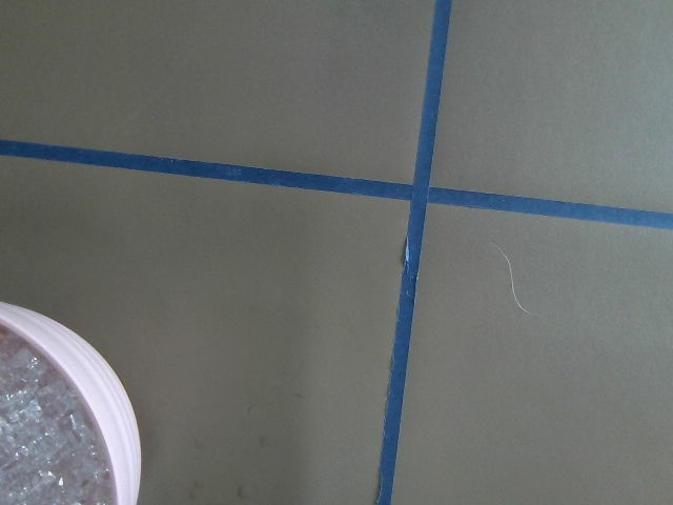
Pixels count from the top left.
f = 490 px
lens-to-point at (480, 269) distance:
315 millimeters.
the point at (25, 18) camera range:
317 millimeters.
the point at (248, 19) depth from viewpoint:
314 millimeters.
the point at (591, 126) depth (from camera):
311 millimeters.
